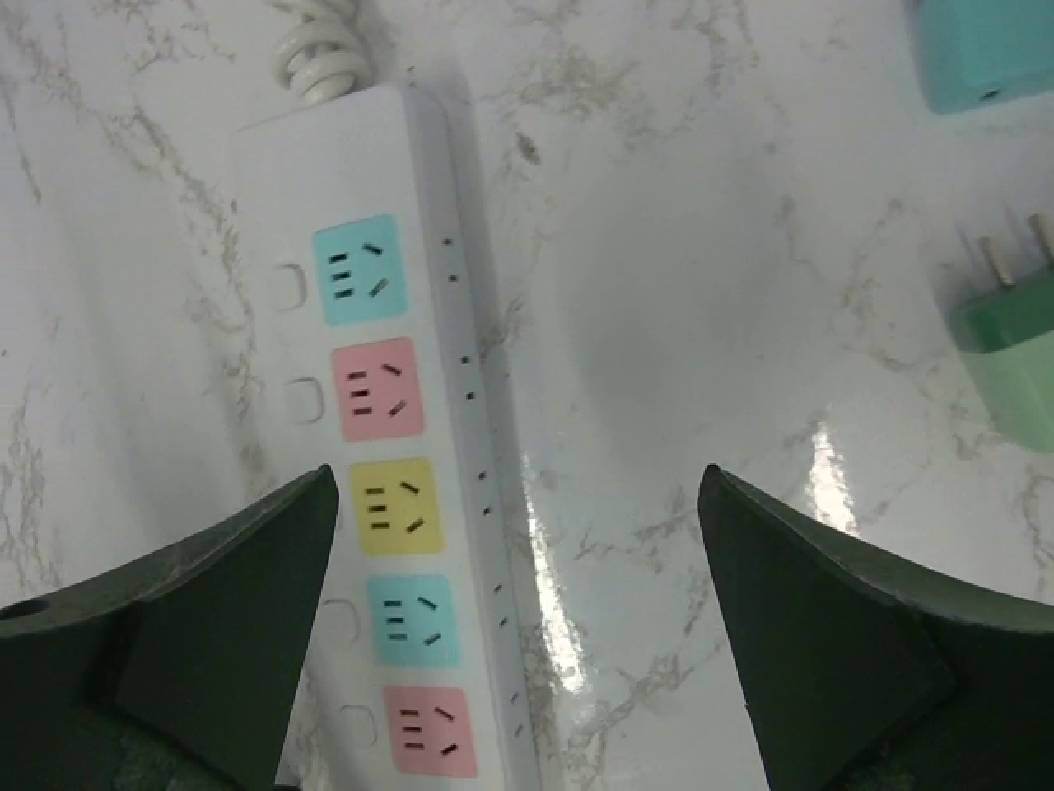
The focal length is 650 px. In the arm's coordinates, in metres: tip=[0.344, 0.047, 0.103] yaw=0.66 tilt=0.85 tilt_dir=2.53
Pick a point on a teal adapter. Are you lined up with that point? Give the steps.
Teal adapter: at (985, 50)
Spot straight below the gripper: (597, 439)
Offset right in the image ≈ 0.109 m
Offset up in the image ≈ 0.109 m
Image right, in the arm's axes = (cos(yaw), sin(yaw)) = (cos(0.66), sin(0.66)) = (0.790, 0.613)
Image up, in the arm's axes = (-sin(yaw), cos(yaw)) = (-0.613, 0.790)
Move = offset right × image right + offset up × image up = 0.109 × (0.790, 0.613) + 0.109 × (-0.613, 0.790) = (0.019, 0.153) m
New position = tip + move = (0.344, 0.047) + (0.019, 0.153) = (0.363, 0.200) m
Length of the move = √(0.019² + 0.153²) = 0.154 m
Lined up (within 0.02 m)? 0.154 ≥ 0.02, so no
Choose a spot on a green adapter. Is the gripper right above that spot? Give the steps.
Green adapter: at (1000, 330)
Spot straight below the gripper: (597, 439)
Offset right in the image ≈ 0.115 m
Offset up in the image ≈ 0.036 m
Image right, in the arm's axes = (cos(yaw), sin(yaw)) = (cos(0.66), sin(0.66)) = (0.790, 0.613)
Image up, in the arm's axes = (-sin(yaw), cos(yaw)) = (-0.613, 0.790)
Move = offset right × image right + offset up × image up = 0.115 × (0.790, 0.613) + 0.036 × (-0.613, 0.790) = (0.069, 0.099) m
New position = tip + move = (0.344, 0.047) + (0.069, 0.099) = (0.413, 0.146) m
Length of the move = √(0.069² + 0.099²) = 0.121 m
Lined up (within 0.02 m)? 0.121 ≥ 0.02, so no
